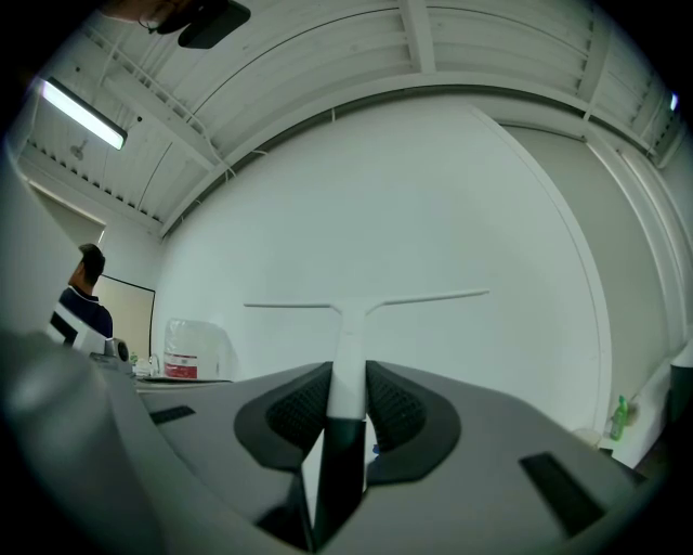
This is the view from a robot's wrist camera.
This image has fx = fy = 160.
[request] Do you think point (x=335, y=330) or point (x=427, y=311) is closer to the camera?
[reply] point (x=427, y=311)
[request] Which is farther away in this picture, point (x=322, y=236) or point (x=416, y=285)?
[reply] point (x=322, y=236)
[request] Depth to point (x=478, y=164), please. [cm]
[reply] approximately 48.9 cm
